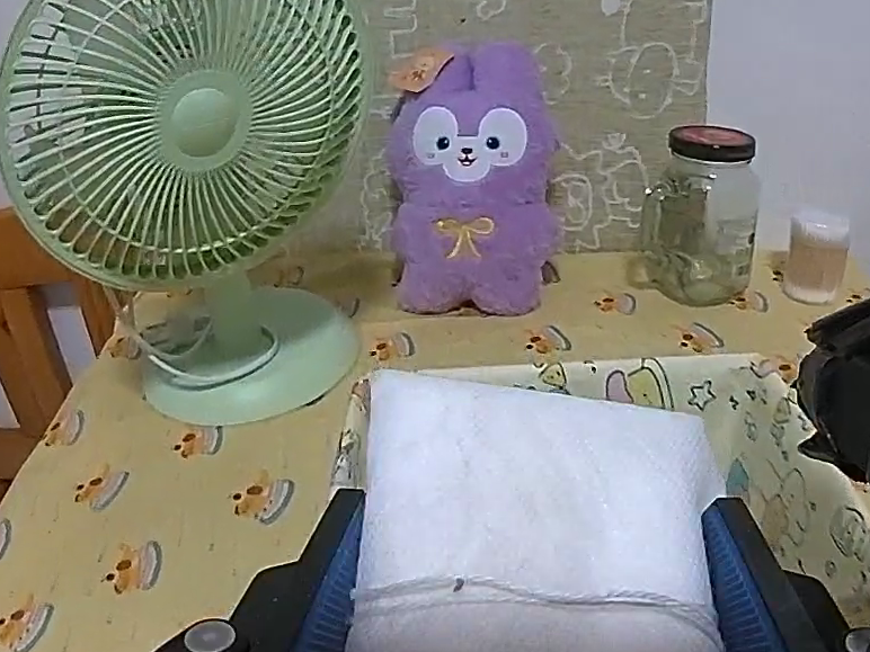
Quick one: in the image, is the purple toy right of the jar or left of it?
Left
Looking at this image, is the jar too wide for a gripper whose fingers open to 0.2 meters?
No
